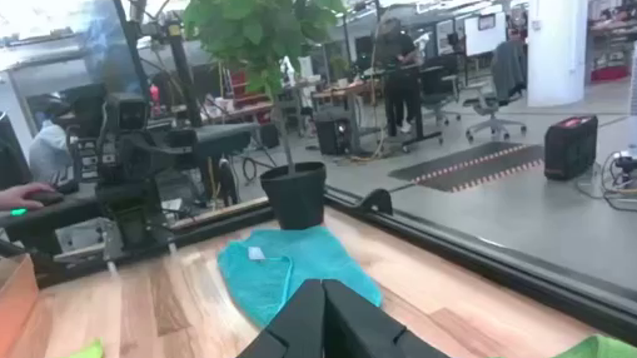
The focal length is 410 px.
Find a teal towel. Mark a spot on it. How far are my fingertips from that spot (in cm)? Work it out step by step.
Where the fingertips would meet: pixel (322, 293), depth ≈ 10.9 cm
Teal towel: pixel (303, 254), depth ≈ 58.7 cm
Forward = object depth - fingertip depth = 58.7 - 10.9 = 47.8 cm
Right of the fingertips ≈ 1.9 cm
Down from the fingertips ≈ 2.5 cm
Total distance = sqrt(forward^2 + right^2 + down^2) = sqrt(47.8^2 + 1.9^2 + 2.5^2) = 47.9 cm
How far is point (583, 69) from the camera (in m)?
4.637
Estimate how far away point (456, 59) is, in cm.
480.0
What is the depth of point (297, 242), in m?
0.637
